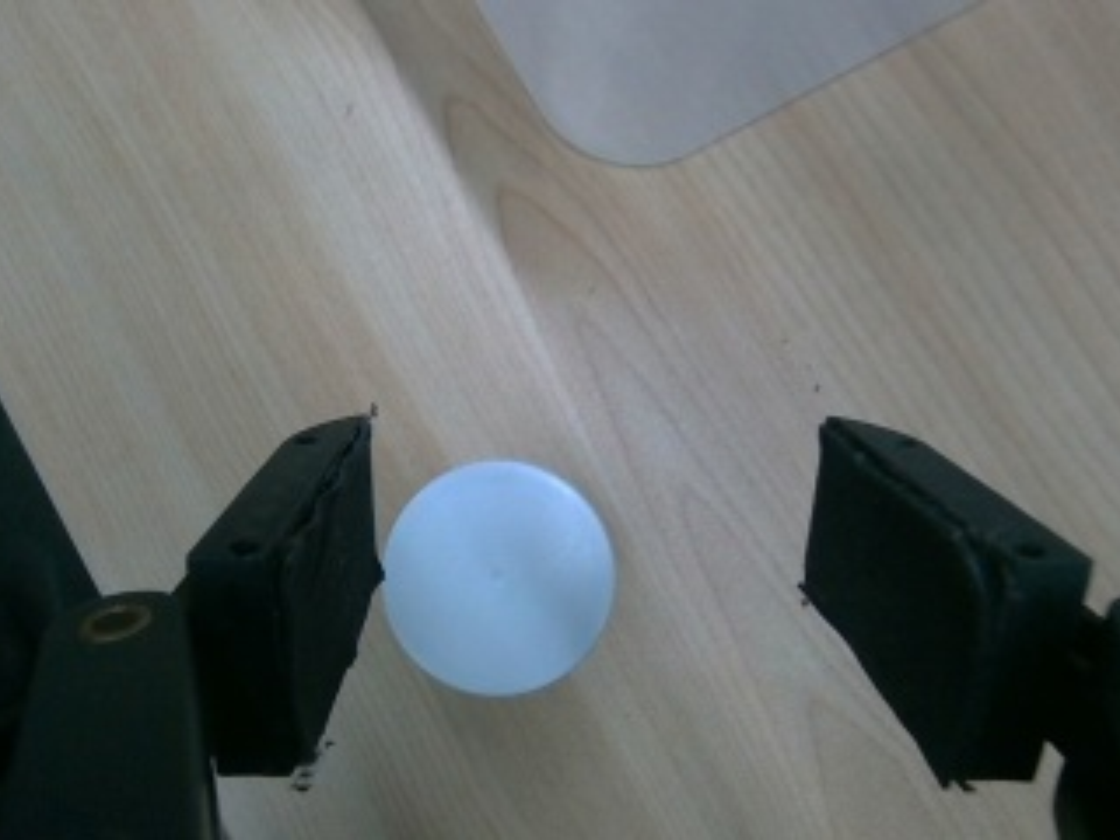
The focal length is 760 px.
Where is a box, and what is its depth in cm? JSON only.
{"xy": [698, 68], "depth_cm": 20.2}
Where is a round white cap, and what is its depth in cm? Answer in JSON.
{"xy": [495, 575], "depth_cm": 14.3}
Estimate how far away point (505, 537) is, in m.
0.14
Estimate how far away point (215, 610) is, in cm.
6.8
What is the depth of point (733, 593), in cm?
18.5
